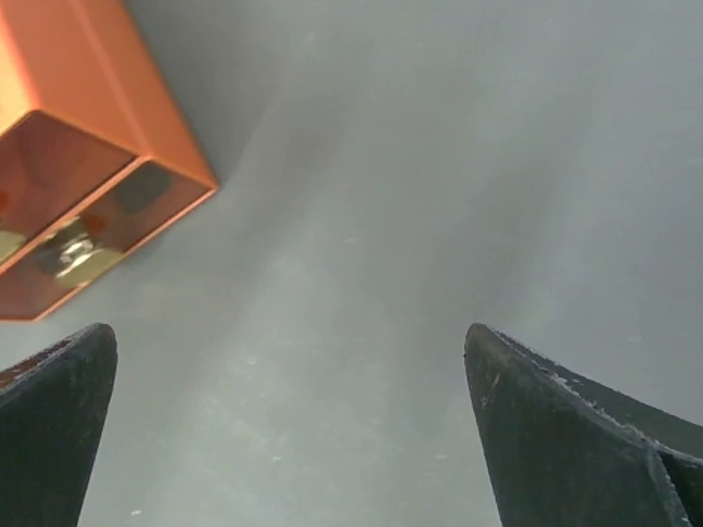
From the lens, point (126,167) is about 28 cm away.
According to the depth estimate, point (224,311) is 35 cm from the camera.
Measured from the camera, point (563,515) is 10 cm away.
